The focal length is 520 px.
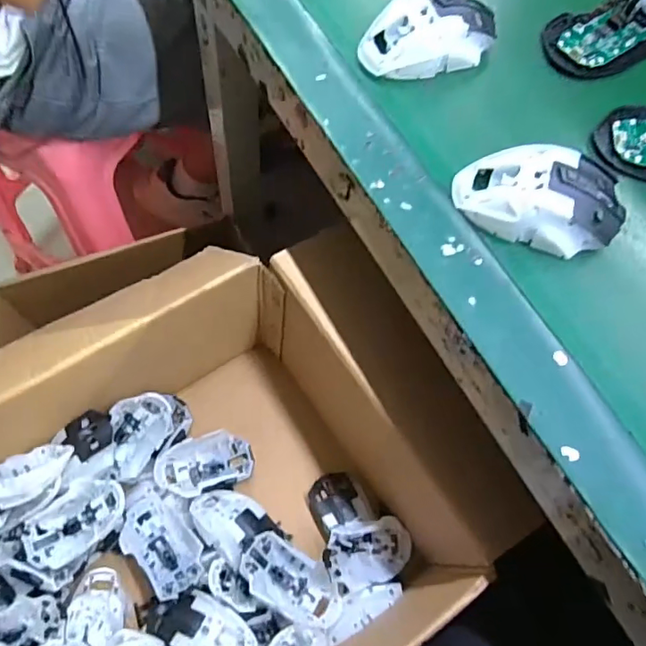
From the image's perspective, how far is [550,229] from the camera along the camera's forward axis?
37.7 cm

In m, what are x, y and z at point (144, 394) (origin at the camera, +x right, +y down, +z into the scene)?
(-0.201, 0.082, 0.566)

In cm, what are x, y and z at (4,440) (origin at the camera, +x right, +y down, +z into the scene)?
(-34.2, 12.7, 52.7)

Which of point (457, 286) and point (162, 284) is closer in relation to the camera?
point (457, 286)

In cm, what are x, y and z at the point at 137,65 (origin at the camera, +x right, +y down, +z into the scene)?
(-23.9, -32.5, 67.6)

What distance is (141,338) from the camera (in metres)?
0.505

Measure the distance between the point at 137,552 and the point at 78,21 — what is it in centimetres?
63.3

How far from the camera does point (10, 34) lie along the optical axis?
0.614m

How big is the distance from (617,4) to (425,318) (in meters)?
0.334

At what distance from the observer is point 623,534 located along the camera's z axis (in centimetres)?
30.6

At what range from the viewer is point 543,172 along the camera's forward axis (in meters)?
0.375

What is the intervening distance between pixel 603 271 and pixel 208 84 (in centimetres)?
48.5

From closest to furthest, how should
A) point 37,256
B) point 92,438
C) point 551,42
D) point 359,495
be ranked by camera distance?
point 551,42
point 92,438
point 359,495
point 37,256

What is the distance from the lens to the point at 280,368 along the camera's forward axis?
2.266ft

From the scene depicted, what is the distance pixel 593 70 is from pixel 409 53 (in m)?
0.158

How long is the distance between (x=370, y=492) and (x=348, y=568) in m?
0.104

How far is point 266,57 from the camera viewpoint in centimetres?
45.7

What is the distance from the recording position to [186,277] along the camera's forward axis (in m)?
0.635

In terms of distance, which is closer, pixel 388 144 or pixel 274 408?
pixel 388 144

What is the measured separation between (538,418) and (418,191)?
0.183 m

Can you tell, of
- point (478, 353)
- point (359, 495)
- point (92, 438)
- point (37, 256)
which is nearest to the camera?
point (478, 353)

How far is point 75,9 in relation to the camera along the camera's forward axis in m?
0.653

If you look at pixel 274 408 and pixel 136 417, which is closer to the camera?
pixel 136 417
